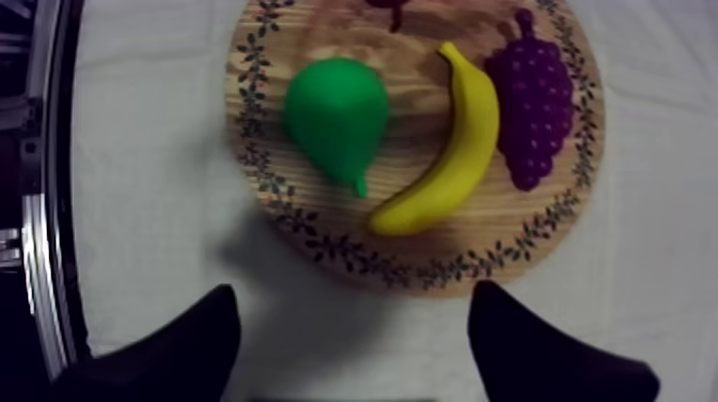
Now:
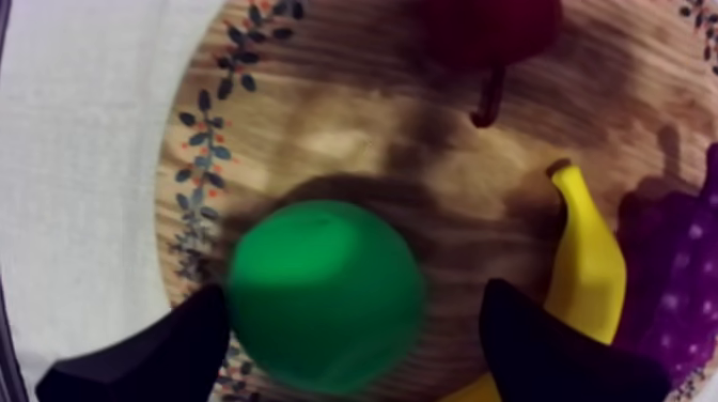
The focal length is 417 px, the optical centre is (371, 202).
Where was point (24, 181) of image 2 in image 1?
[106, 117]
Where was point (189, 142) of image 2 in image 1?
[245, 60]
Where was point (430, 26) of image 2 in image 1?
out of view
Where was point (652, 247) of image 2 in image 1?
[500, 66]
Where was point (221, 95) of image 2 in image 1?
[260, 35]
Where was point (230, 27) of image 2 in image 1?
[260, 2]
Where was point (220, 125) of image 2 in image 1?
[262, 49]
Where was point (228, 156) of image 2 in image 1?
[268, 64]
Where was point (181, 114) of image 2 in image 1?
[238, 47]
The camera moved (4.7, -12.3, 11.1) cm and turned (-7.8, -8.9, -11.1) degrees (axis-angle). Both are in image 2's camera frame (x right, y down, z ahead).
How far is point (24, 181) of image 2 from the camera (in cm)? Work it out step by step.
In image 1: (106, 117)
Lens distortion: too large to triangulate
Depth by eye ~ 16.4 cm
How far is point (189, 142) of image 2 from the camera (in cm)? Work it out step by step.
In image 1: (245, 60)
Lens distortion: too large to triangulate
Depth by eye ~ 14.9 cm
